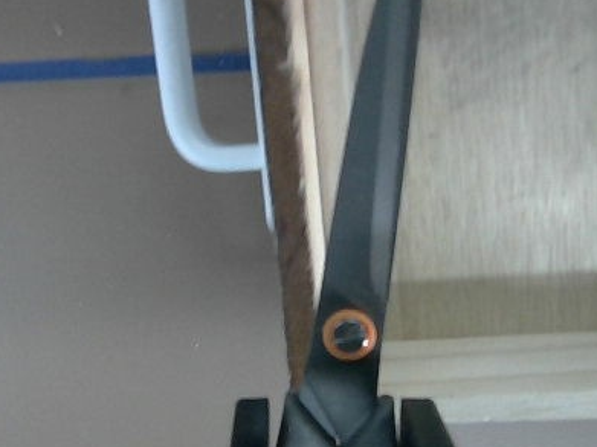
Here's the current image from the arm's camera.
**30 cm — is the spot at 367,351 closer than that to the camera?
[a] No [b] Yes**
[b] Yes

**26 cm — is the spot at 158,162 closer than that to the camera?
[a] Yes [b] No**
[b] No

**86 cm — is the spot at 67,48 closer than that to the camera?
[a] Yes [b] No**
[a] Yes

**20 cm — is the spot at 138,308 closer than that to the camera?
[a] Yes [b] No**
[b] No

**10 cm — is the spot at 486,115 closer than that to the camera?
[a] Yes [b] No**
[b] No

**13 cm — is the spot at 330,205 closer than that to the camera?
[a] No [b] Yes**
[a] No

